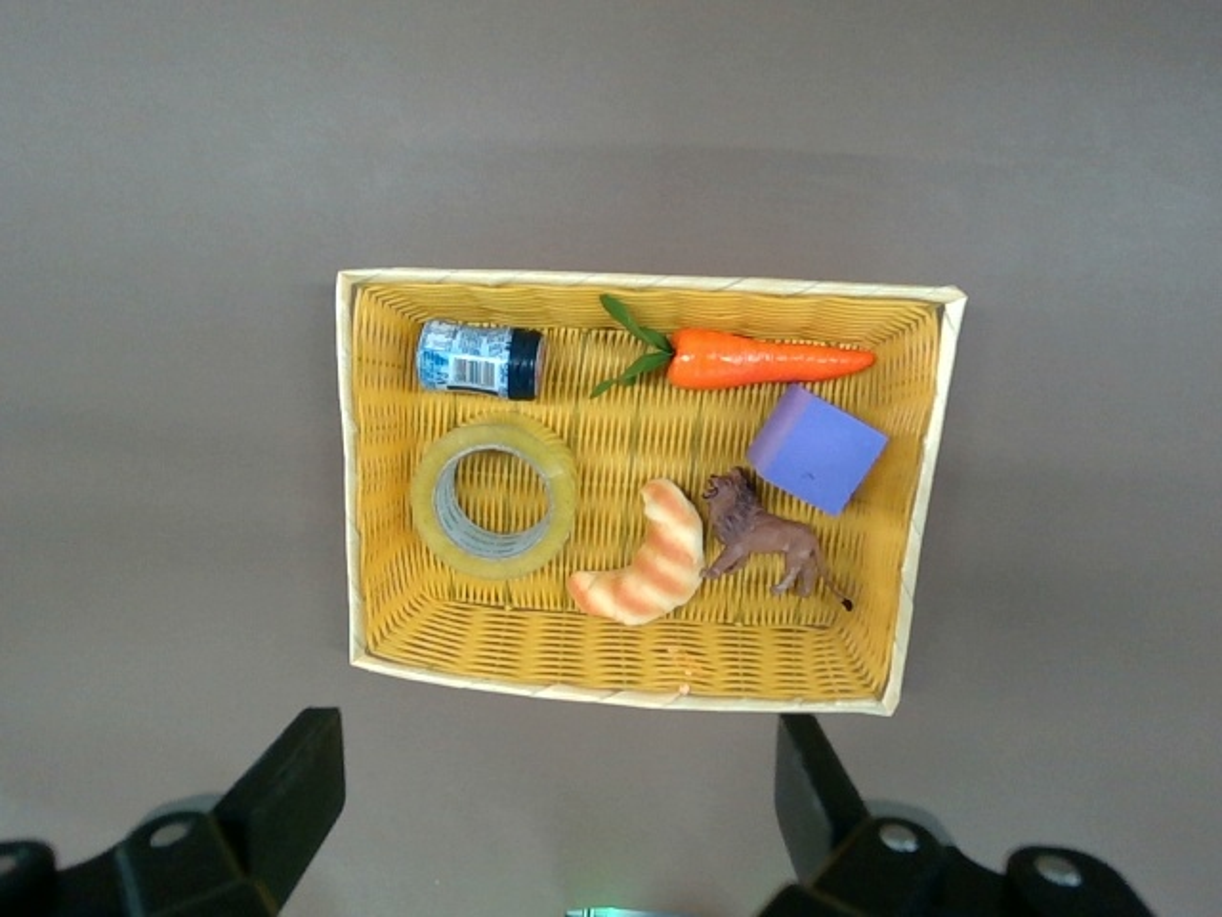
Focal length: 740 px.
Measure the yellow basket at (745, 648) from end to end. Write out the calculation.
Actual size: about 38.2 cm
Endpoints: (346, 482), (926, 501)
Size in pixels = sqrt((926 - 346)^2 + (501 - 482)^2) = 580 px
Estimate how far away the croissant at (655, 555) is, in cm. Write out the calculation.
Actual size: about 10.2 cm
Endpoints: (606, 616), (694, 509)
Size in pixels = sqrt((694 - 606)^2 + (616 - 509)^2) = 139 px
Depth = focal length * actual size / size in pixels = 740 * 10.2 / 139 = 54.3 cm
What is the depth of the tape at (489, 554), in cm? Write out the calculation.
Actual size: about 11.2 cm
Endpoints: (411, 496), (575, 496)
Size in pixels = 575 - 411 = 164 px
Depth = focal length * actual size / size in pixels = 740 * 11.2 / 164 = 50.5 cm
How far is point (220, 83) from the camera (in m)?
0.498
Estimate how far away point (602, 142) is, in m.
0.495
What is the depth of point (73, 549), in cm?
58.0
